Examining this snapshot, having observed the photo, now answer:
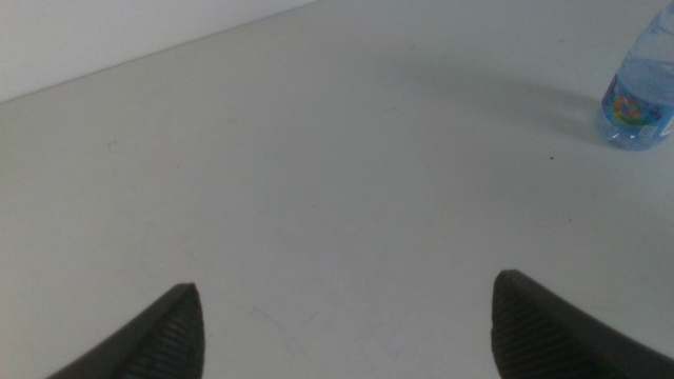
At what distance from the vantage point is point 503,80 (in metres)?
0.500

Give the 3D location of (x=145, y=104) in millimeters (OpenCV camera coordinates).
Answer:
(-202, -91, 494)

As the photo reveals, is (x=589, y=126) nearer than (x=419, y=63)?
Yes

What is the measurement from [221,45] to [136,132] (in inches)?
6.07

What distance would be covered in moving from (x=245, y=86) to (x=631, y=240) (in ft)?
1.261

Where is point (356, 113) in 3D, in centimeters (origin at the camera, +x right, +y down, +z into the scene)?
(1.4, -8.0, 47.7)

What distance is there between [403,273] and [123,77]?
37.9 cm

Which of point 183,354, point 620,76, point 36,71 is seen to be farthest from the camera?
point 36,71

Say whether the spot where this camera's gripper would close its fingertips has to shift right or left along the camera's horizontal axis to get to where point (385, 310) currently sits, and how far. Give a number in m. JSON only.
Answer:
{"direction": "right", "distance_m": 0.028}

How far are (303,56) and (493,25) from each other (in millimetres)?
227

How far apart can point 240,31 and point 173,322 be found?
0.531m

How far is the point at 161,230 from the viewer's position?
1.293ft

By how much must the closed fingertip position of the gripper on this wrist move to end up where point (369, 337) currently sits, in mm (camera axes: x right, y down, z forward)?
(15, 72, 211)

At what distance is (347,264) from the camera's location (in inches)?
14.44

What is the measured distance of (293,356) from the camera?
32.3cm

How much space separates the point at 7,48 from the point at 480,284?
49.1 cm

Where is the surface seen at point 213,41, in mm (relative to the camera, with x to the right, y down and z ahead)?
(-151, -177, 560)

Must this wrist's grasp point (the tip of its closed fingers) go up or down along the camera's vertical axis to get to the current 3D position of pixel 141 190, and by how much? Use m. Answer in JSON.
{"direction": "up", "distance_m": 0.031}

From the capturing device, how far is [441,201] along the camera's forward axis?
40.3cm

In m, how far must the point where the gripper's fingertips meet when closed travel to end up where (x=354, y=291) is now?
0.238

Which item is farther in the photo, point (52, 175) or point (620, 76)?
point (52, 175)

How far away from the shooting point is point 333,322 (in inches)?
13.30

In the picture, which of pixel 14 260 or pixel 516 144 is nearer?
pixel 14 260

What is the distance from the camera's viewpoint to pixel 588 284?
0.351 meters

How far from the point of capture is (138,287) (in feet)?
1.183

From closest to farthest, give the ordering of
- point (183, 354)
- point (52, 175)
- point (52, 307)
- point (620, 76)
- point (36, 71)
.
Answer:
point (183, 354), point (52, 307), point (620, 76), point (52, 175), point (36, 71)

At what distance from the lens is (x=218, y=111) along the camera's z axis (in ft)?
1.588
